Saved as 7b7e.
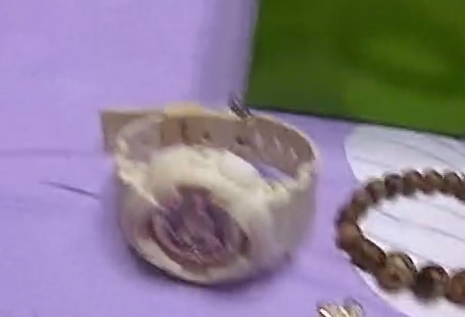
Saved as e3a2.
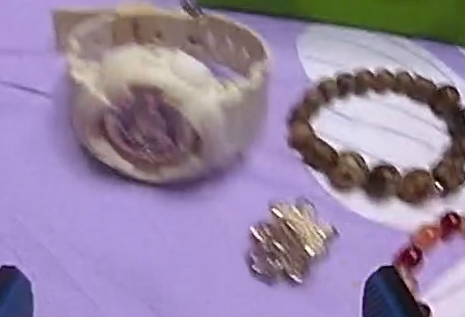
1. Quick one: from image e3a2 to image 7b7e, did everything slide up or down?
down
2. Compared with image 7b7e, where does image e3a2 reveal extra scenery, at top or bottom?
bottom
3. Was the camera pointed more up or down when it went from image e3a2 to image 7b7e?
up
